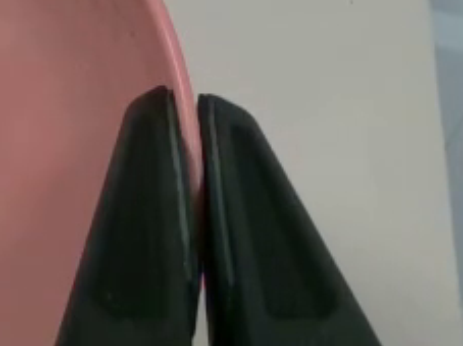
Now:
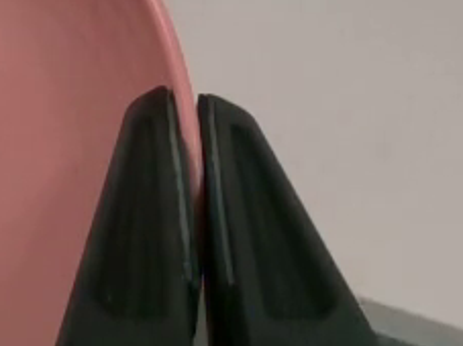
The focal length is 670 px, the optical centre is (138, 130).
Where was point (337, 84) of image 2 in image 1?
hidden
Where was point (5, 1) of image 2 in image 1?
moved
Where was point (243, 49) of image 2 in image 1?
hidden
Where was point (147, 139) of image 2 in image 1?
on the gripper
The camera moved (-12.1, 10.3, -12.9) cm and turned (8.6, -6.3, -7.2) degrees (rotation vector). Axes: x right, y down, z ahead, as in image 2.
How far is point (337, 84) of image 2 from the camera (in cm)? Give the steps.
Same point in image 1: hidden, so can't triangulate
Estimated depth ≈ 58.1 cm
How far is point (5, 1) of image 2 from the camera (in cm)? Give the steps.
Same point in image 1: it moved, so can't triangulate
Estimated depth ≈ 15.3 cm
